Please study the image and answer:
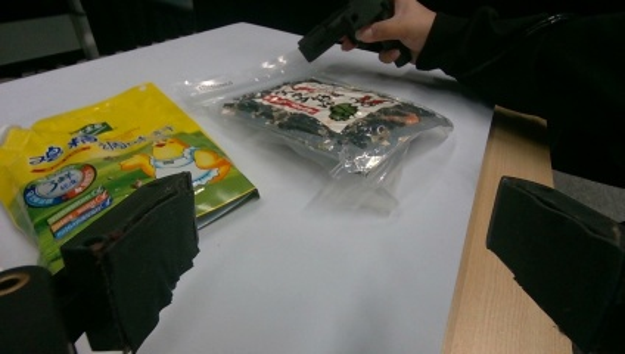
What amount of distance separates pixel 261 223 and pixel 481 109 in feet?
1.09

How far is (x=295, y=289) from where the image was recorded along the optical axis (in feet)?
0.61

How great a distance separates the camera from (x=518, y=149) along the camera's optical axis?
36.8 centimetres

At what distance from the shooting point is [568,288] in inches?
2.72

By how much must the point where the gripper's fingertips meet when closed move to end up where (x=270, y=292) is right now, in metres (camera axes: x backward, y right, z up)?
(-0.069, -0.034, -0.058)

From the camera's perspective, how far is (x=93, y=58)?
5.063 feet

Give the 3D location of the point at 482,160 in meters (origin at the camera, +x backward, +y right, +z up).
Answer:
(-0.344, 0.184, 0.019)

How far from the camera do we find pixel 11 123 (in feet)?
0.97

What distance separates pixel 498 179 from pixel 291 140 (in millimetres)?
215

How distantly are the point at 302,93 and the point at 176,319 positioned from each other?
0.23 meters

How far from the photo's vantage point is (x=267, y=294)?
181 mm

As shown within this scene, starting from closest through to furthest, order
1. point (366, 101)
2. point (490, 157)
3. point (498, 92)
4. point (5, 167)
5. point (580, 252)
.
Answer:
point (580, 252), point (5, 167), point (366, 101), point (490, 157), point (498, 92)

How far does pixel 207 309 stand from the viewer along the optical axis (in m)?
0.17

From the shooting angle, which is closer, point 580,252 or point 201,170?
point 580,252

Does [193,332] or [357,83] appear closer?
[193,332]

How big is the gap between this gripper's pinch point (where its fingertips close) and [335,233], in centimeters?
11.3

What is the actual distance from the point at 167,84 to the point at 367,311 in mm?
350

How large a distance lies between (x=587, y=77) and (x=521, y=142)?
89mm

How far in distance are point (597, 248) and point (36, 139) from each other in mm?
342

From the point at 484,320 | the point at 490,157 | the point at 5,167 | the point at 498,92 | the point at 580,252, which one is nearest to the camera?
the point at 580,252

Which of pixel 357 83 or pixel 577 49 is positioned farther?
pixel 357 83

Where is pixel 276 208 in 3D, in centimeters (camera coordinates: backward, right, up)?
(-23.6, -2.7, -2.3)

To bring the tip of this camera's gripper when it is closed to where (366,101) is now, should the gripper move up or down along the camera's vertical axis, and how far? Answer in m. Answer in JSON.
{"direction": "up", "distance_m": 0.081}

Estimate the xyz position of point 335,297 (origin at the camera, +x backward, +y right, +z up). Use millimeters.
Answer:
(-184, 13, -69)

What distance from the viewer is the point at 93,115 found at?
0.974ft

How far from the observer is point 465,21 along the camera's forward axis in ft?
1.26

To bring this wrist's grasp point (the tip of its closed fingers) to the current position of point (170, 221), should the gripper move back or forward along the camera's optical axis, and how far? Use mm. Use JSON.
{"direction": "back", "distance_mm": 39}
